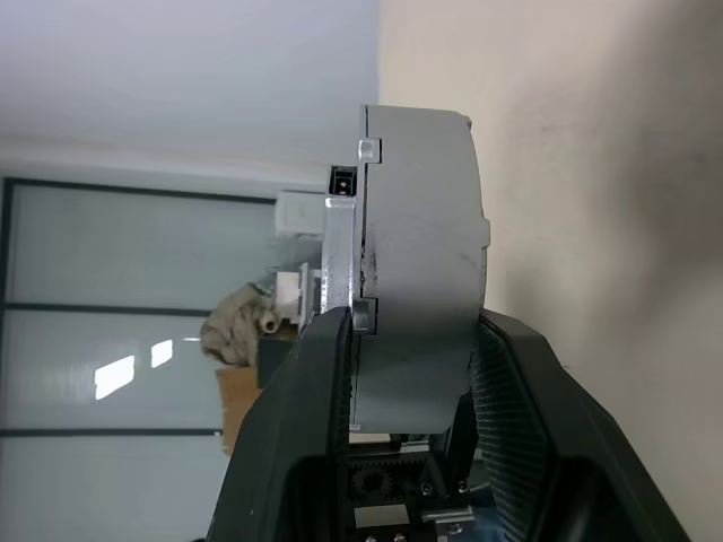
Quick one: the spot at (x=386, y=210) nearer the lens than the spot at (x=580, y=178)? yes
From this vantage point, how far off is the spot at (x=348, y=210)? Roughly is fine. approx. 108 millimetres
Find the real distance, not the image one, between the spot at (x=386, y=210) and the spot at (x=348, y=210). Roughly is fine. approx. 17 millimetres
